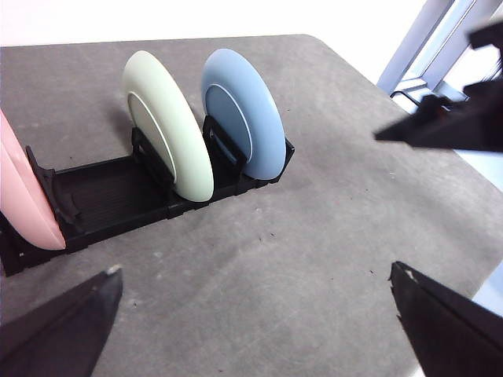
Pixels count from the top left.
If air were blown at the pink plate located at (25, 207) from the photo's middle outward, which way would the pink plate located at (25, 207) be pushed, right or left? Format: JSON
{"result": "left"}

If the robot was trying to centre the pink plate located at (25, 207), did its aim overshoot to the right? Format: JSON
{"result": "yes"}

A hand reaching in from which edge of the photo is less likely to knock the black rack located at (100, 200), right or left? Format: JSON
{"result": "right"}

